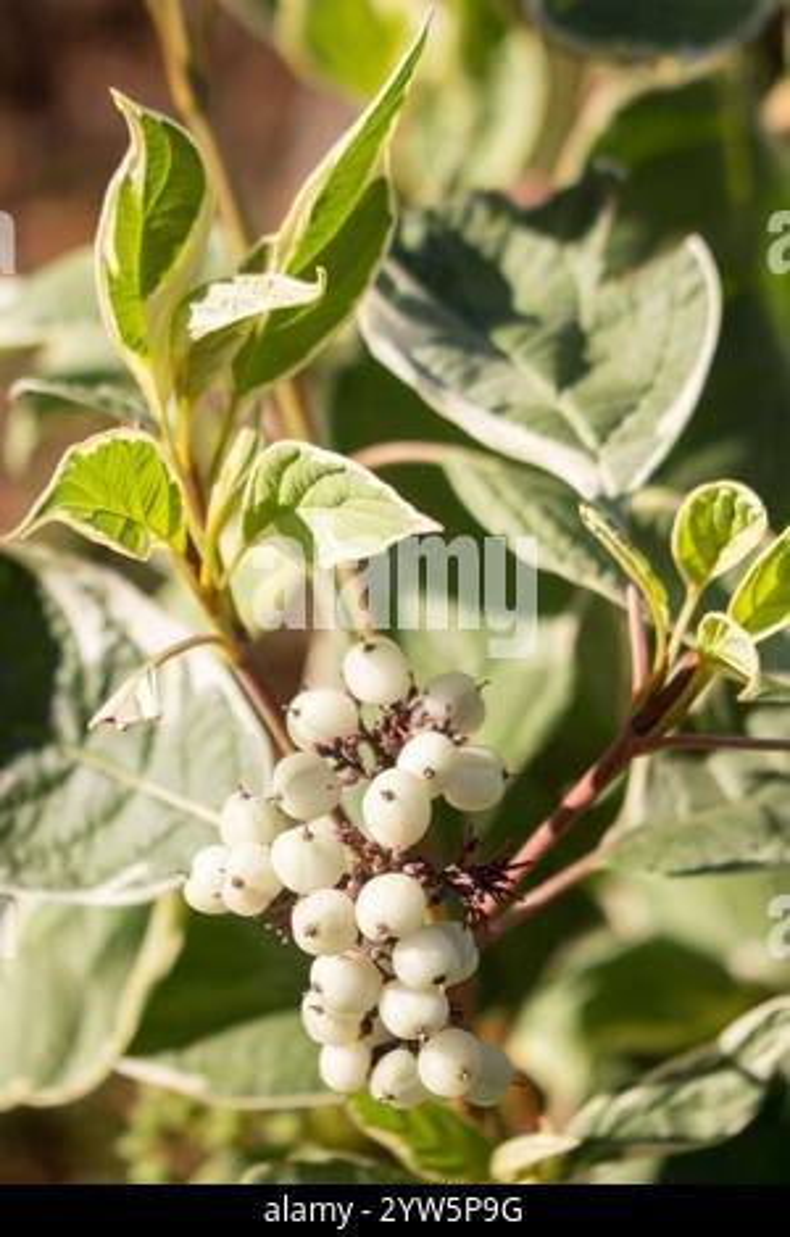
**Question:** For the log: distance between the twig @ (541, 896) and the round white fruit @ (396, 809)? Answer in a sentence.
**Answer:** That's roughly 0.037 metres.

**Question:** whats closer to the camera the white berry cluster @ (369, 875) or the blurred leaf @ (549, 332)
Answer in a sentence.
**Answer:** The white berry cluster is the nearer one.

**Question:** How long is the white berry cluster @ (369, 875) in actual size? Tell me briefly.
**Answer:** Somewhere around 0.044 metres.

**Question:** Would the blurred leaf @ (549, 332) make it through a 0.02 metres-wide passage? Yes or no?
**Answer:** no

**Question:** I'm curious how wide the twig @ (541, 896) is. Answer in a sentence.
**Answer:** It's about 0.002 metres across.

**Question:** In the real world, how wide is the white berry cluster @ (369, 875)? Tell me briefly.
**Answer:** Approximately 0.029 metres.

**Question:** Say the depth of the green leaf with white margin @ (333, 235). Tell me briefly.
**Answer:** Depth: 0.307 metres.

